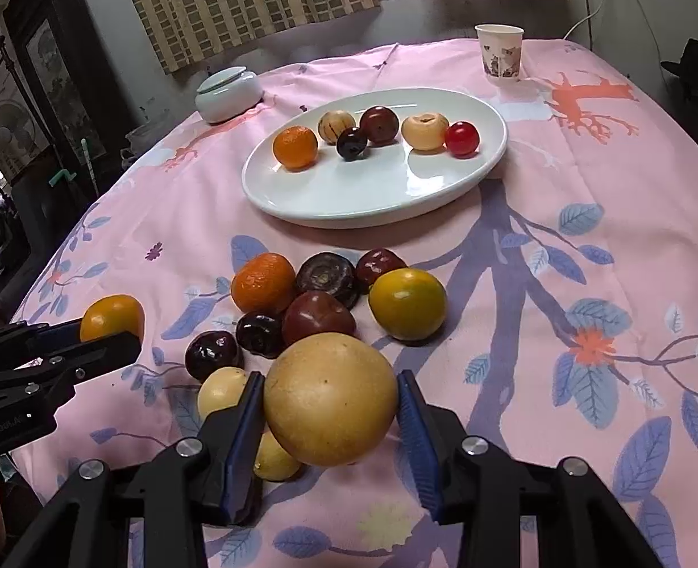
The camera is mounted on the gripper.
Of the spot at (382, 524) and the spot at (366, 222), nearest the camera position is the spot at (382, 524).
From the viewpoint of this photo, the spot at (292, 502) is 14.3cm away.
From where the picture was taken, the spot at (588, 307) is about 16.9cm away.
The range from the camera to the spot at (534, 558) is 9.6cm.
